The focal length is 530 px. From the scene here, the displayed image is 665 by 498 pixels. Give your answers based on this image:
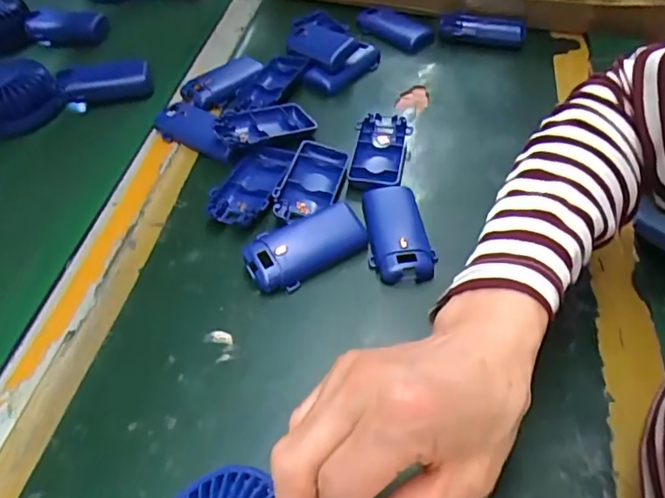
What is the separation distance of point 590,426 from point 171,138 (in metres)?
0.428

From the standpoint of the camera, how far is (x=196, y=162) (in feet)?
1.652

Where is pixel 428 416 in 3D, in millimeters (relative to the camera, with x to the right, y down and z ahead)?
(34, 59, 187)

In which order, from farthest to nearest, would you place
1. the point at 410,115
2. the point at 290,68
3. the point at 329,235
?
the point at 290,68 → the point at 410,115 → the point at 329,235

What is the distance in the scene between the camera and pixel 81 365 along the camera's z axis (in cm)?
35.9

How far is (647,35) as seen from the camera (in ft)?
1.953

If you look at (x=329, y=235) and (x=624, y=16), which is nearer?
(x=329, y=235)

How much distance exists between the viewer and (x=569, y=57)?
598 millimetres

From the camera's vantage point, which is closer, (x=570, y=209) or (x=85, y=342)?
(x=570, y=209)

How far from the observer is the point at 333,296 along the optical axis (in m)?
0.397

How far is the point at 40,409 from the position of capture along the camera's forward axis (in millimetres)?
340

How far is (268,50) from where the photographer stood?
2.712 feet

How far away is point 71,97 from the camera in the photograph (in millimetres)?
572

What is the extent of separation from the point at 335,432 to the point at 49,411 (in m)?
0.233

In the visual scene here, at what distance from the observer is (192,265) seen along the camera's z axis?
1.360 feet

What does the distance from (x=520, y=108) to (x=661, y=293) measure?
36.06 inches

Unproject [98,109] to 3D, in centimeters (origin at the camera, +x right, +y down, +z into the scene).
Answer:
(-26.7, -15.9, 60.7)

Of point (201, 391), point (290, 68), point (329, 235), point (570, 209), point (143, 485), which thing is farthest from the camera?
point (290, 68)

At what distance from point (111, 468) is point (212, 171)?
272mm

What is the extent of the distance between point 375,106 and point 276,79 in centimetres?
11.5

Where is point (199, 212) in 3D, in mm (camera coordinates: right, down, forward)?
(-114, -31, 455)

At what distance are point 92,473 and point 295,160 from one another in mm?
284
